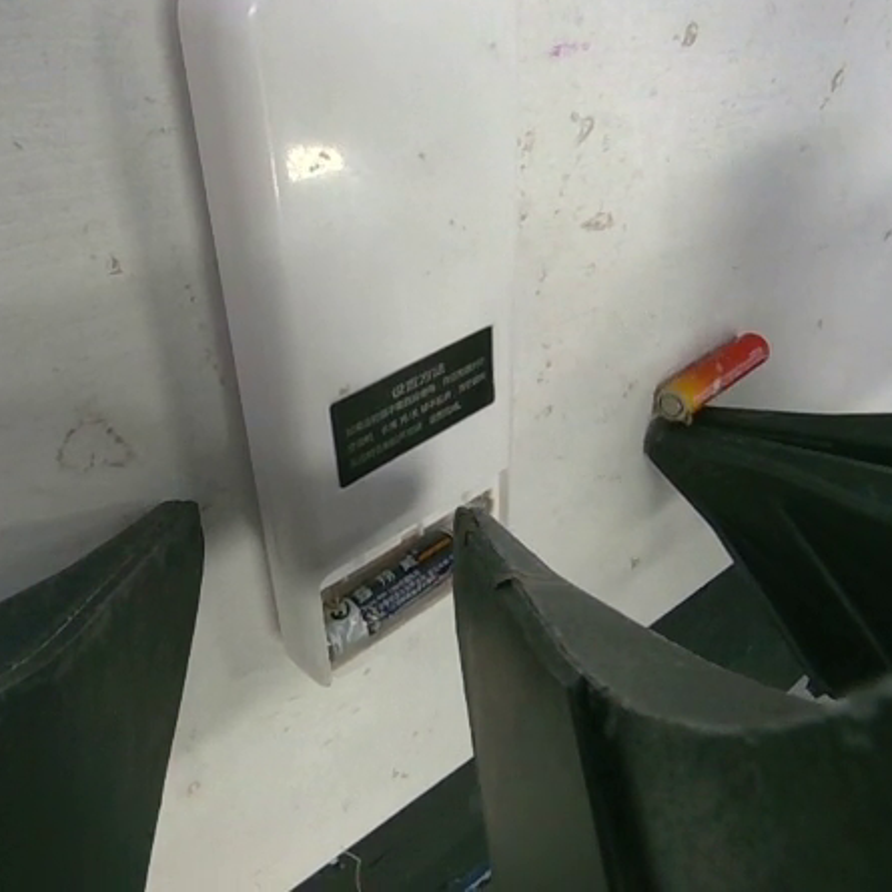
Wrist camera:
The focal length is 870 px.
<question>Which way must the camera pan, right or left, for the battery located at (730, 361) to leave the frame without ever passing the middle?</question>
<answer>left</answer>
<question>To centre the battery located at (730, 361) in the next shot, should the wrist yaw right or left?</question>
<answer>right</answer>
